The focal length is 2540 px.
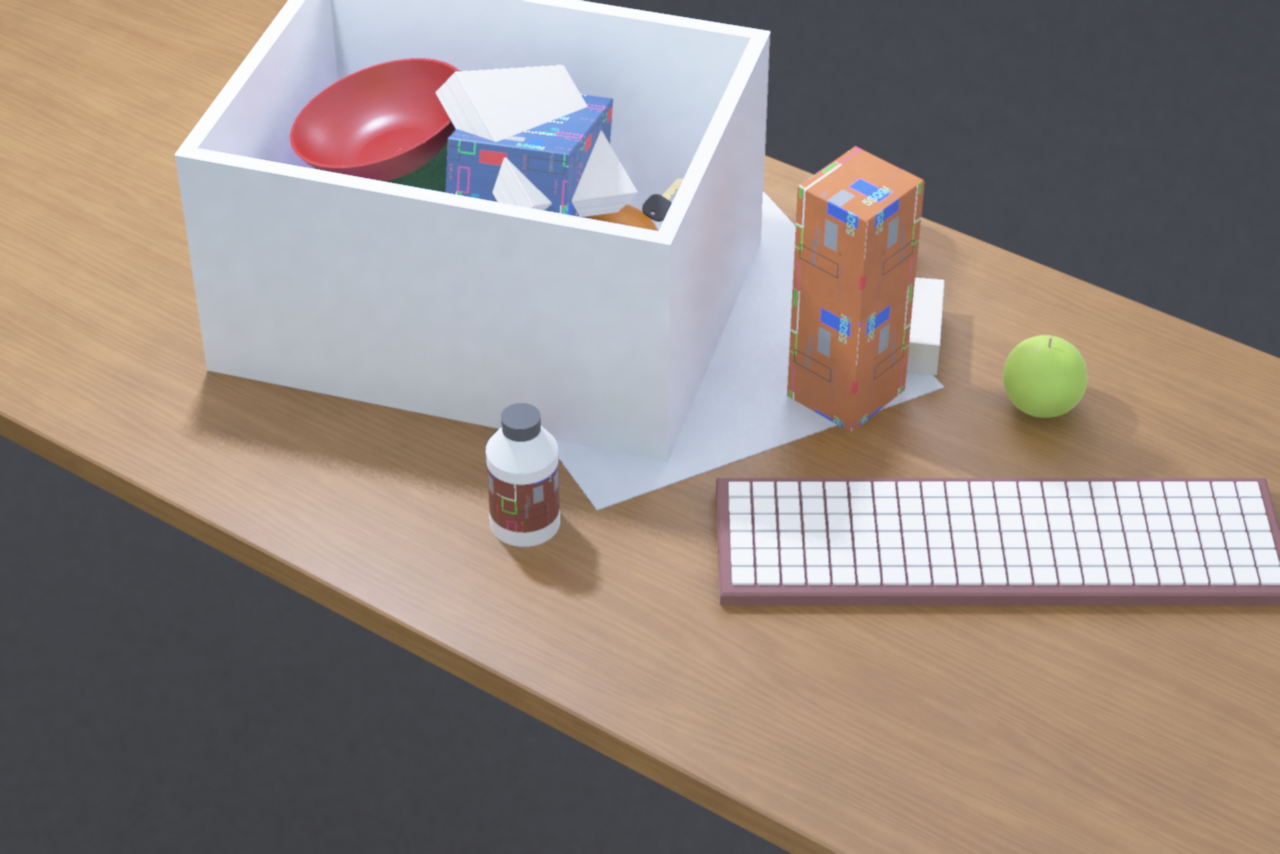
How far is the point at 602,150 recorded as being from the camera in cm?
208.6

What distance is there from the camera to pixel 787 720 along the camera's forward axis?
72.09 inches

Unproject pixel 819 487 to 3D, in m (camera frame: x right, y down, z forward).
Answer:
(0.141, 0.047, 1.990)

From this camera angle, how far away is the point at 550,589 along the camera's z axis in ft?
6.33

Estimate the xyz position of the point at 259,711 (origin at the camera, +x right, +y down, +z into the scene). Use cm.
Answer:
(-44.4, 33.2, 296.3)

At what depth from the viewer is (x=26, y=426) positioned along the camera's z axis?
207.0 centimetres

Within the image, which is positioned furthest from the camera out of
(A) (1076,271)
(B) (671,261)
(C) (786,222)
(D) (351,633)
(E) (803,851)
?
(A) (1076,271)

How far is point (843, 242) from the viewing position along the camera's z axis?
1948 mm

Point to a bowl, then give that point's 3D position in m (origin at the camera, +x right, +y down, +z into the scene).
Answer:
(376, 121), at (-0.221, -0.257, 2.133)

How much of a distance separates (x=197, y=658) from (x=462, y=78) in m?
1.22

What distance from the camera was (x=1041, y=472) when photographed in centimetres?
202.8

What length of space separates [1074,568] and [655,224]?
54.0 centimetres

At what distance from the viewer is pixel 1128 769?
179.7 centimetres

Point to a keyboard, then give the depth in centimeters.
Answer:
[997,541], 194.5 centimeters

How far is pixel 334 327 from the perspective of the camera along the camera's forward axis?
2044 mm

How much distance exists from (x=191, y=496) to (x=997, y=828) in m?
0.69

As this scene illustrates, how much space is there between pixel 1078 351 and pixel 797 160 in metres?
1.76

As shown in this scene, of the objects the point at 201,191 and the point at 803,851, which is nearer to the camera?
the point at 803,851

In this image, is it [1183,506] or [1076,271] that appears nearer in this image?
[1183,506]
